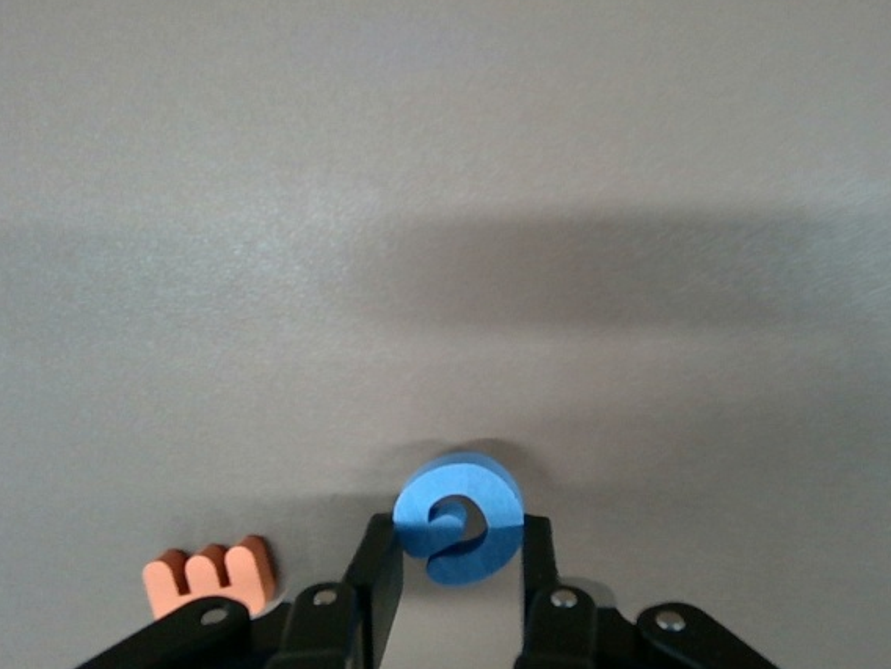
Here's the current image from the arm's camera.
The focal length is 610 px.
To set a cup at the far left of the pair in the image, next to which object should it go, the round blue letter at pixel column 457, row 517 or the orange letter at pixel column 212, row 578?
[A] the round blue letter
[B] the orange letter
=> B
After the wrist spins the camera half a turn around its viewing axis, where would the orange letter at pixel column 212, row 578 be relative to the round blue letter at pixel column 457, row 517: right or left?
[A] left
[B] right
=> B
